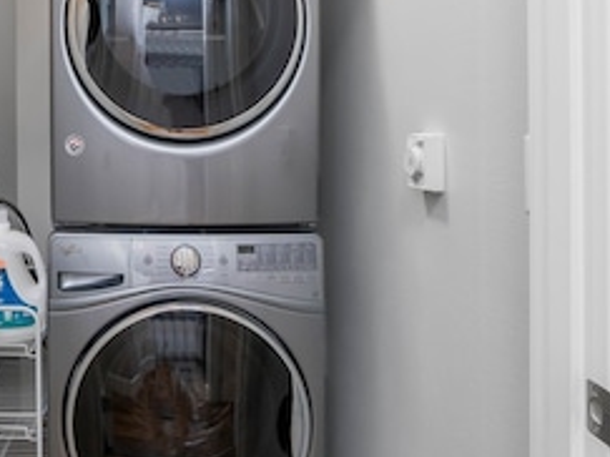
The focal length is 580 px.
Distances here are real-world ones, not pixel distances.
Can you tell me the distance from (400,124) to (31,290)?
0.98 metres

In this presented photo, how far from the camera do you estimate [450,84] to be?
3.81ft

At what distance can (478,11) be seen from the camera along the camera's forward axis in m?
1.05

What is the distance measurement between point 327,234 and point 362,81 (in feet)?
1.77

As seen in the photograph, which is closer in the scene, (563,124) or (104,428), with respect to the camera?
(563,124)

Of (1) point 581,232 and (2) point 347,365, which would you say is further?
(2) point 347,365

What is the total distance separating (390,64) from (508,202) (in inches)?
20.0

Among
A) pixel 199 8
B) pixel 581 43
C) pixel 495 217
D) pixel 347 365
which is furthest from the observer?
pixel 347 365

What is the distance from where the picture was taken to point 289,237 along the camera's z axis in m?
1.51

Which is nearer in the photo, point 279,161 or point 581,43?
point 581,43

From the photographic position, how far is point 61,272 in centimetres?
134

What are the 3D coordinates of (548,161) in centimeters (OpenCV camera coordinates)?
(27, -9, 80)

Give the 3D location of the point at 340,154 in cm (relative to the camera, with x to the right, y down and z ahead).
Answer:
(8, -22, 177)

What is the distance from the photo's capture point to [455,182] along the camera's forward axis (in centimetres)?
117

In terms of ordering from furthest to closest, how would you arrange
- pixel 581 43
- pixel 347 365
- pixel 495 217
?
pixel 347 365 > pixel 495 217 > pixel 581 43

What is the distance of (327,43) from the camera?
5.88ft

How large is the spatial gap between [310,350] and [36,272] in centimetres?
71

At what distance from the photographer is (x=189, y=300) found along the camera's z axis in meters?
1.42

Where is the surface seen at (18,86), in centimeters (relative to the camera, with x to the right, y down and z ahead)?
(-116, -56, 210)

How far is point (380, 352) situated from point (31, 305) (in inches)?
33.6

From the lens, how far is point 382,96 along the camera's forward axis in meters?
1.45

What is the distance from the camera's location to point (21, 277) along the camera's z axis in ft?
4.54

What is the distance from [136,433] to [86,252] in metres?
0.46
